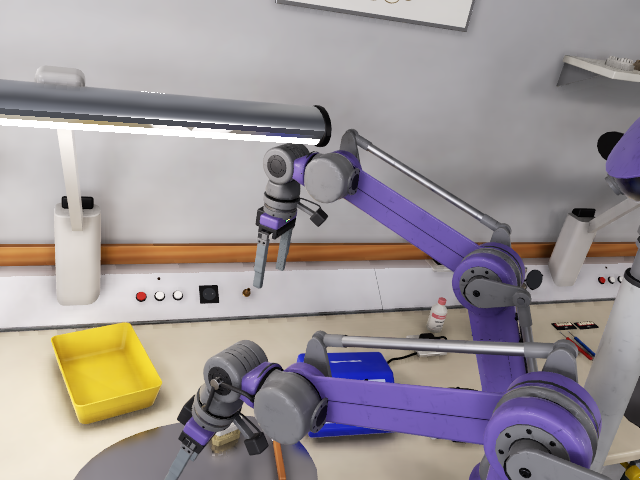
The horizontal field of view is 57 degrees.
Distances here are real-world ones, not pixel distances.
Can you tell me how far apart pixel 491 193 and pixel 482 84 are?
359 millimetres

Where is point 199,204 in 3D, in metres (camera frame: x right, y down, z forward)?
(-0.314, -0.092, 1.526)

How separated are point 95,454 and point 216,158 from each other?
2.420 ft

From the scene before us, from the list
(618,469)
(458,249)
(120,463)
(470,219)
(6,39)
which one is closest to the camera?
(458,249)

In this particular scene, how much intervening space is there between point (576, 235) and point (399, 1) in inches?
37.34

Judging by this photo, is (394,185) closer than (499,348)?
No

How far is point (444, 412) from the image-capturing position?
66.0 centimetres

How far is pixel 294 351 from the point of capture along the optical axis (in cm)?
145.7

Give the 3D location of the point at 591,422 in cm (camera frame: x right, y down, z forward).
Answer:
(25.9, 17.4, 55.9)

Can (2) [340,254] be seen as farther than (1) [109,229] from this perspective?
Yes

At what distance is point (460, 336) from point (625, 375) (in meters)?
0.97

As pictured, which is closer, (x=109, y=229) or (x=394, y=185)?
(x=109, y=229)

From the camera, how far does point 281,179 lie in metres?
1.06

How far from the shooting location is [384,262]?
1.78 metres

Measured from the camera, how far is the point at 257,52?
138.7cm

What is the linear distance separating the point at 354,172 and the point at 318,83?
0.55 m

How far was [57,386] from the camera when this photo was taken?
121.6 centimetres

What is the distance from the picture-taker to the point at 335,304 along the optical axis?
1644 mm

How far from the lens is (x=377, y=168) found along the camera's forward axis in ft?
5.41

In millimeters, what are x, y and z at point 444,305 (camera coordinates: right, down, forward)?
(344, 181, 1621)

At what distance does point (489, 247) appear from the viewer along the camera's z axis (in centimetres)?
94.2

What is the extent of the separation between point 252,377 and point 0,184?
2.997 ft

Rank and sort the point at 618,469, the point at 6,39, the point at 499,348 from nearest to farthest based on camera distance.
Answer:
the point at 499,348 → the point at 6,39 → the point at 618,469
